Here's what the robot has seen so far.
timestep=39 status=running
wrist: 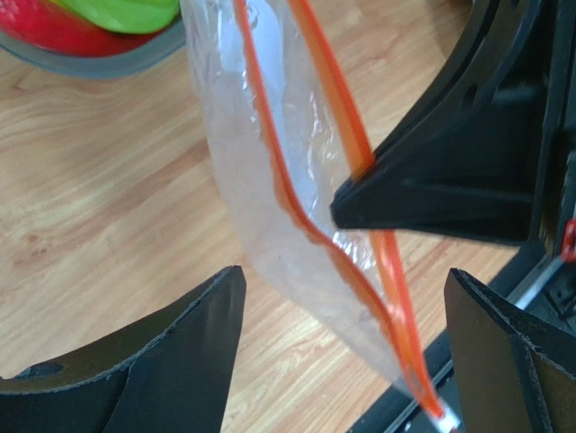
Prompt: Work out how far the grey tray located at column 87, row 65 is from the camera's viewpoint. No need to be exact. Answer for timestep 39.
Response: Roughly 32 cm

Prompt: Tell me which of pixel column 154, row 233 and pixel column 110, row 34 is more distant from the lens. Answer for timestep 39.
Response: Pixel column 154, row 233

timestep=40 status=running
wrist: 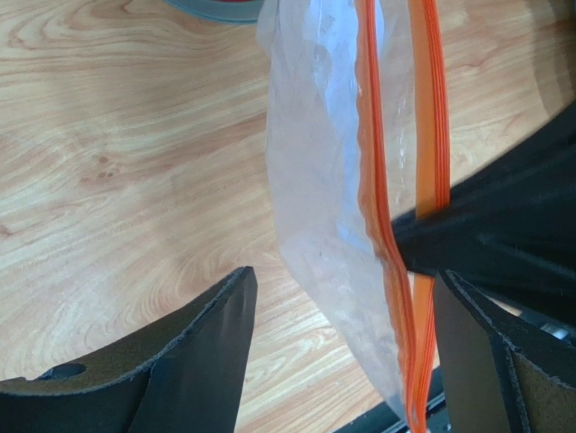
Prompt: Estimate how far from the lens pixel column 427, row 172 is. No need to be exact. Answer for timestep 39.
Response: Roughly 18 cm

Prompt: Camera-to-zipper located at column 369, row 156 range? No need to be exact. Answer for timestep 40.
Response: Roughly 16 cm

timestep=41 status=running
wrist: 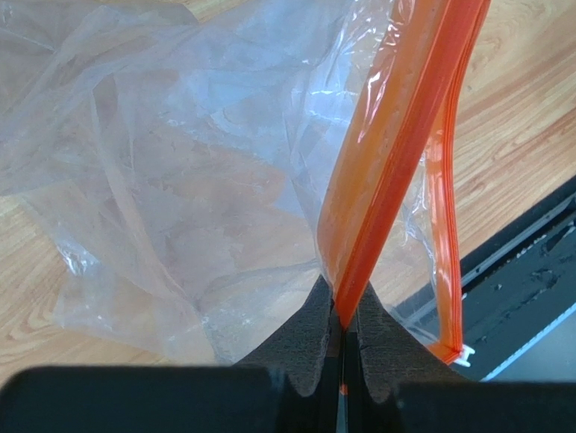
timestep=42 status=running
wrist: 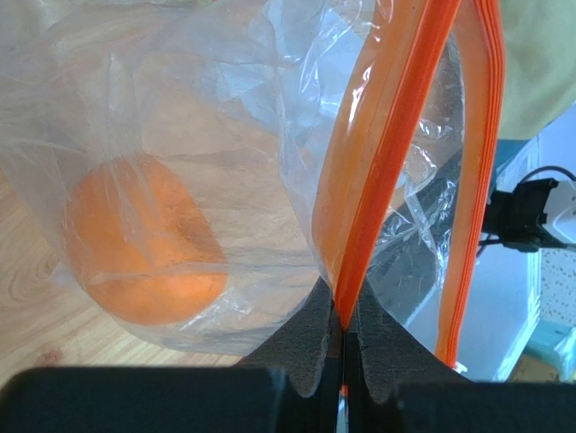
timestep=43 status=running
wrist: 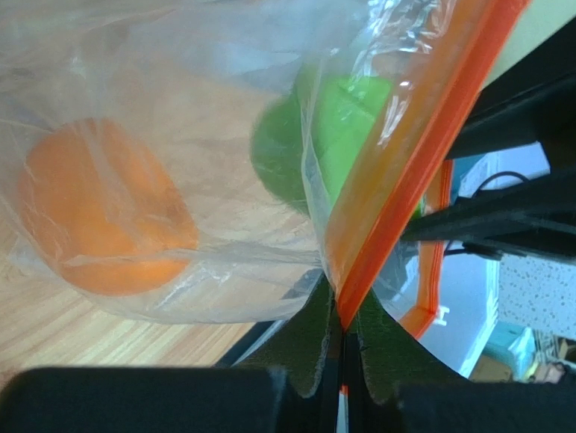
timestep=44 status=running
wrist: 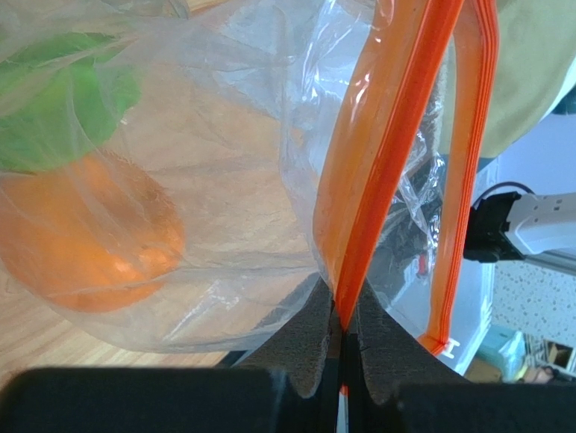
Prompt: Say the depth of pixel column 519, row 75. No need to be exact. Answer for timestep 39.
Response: Roughly 14 cm

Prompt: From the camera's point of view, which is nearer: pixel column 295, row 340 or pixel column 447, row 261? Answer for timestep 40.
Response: Pixel column 447, row 261

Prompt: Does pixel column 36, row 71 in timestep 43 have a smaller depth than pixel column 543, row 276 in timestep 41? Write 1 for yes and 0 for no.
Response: 1

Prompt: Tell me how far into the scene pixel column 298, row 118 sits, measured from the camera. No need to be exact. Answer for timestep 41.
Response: Roughly 32 cm

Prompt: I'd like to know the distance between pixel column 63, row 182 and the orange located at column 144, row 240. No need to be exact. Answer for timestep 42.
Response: Roughly 6 cm

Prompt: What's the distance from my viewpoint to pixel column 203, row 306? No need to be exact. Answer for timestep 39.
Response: Roughly 11 cm

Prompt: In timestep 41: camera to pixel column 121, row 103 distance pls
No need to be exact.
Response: Roughly 29 cm

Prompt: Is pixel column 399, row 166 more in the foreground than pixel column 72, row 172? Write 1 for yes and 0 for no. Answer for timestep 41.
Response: 1

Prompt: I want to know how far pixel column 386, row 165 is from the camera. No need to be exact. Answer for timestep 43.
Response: Roughly 11 cm

